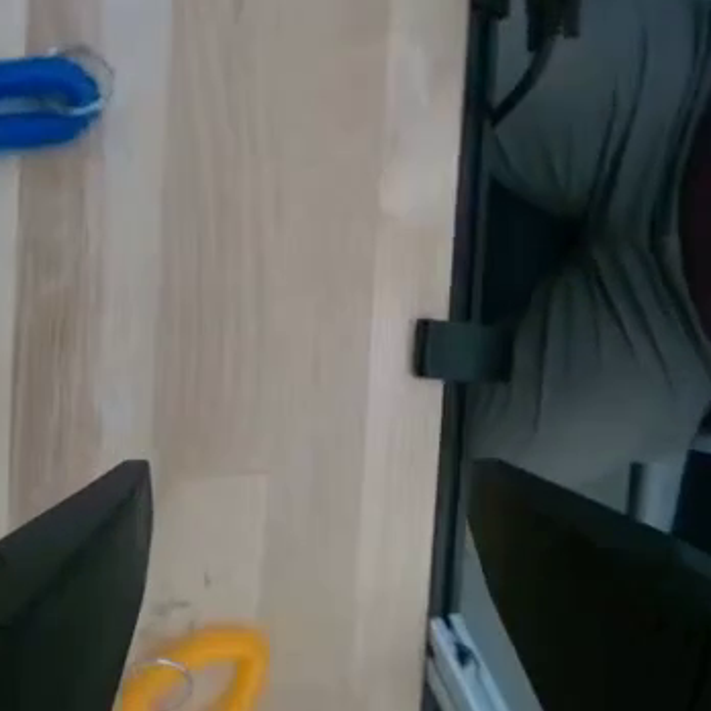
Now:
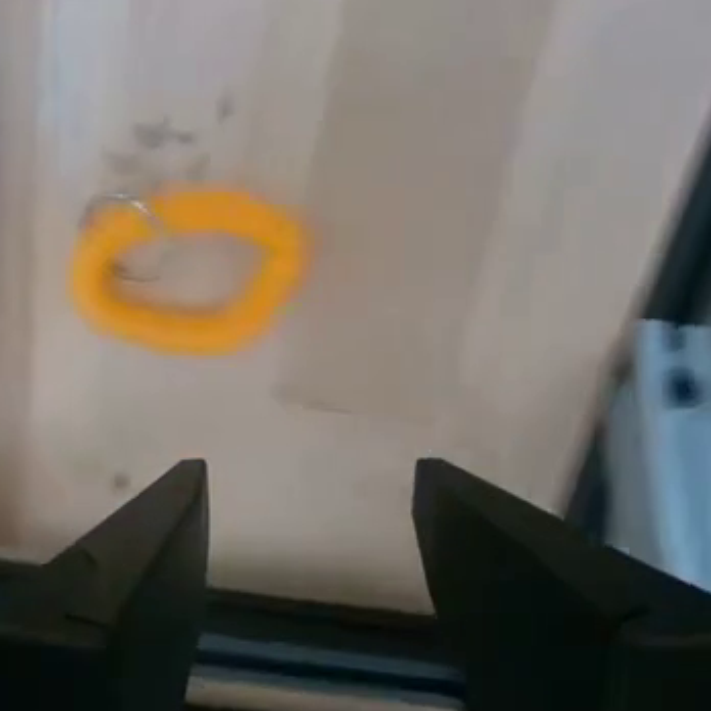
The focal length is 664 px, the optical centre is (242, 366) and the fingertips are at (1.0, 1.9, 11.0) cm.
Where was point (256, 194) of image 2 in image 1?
[235, 624]
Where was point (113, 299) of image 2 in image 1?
out of view
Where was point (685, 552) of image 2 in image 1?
out of view
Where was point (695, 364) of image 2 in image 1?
[462, 639]
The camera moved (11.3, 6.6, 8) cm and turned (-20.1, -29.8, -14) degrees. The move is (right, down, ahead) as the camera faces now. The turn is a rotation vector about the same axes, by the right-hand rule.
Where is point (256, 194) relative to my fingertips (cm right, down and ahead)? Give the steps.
Match in image 1: (235, 624)
Lens distortion: small
With the camera's turn undone = (235, 624) rotated by (20.1, 29.8, 14) degrees = (559, 426)
Shift in x = 559 - 256 = 303 px
Pixels from centre = 559 - 242 = 317 px
Depth = (focal length * move right - pixels from centre * move ahead) / shift = (664 * 11.3 - 317 * 8) / 303 = (7503.2 - 2536) / 303 = 4967.2 / 303 = 16.4 cm
Right of the camera = (x - centre x) * depth / focal length = (256 - 242) * 16.4 / 664 = 0.3 cm
Down from the camera = (y - centre y) * depth / focal length = (194 - 366) * 16.4 / 664 = -4.2 cm
Offset = (right, down, depth) - fingertips = (0.3, -4.2, 16.4) - (1.0, 1.9, 11.0) = (-0.7, -6.1, 5.4) cm
Between the fingers? no
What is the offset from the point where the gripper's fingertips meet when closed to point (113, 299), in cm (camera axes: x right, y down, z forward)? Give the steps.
Match in image 1: out of view, so can't triangulate
Depth ≈ 17.9 cm
Right of the camera = (x - centre x) * depth / focal length = (113 - 242) * 17.9 / 664 = -3.5 cm
Down from the camera = (y - centre y) * depth / focal length = (299 - 366) * 17.9 / 664 = -1.8 cm
Offset = (right, down, depth) - fingertips = (-3.5, -1.8, 17.9) - (1.0, 1.9, 11.0) = (-4.5, -3.7, 6.9) cm
Between the fingers? no
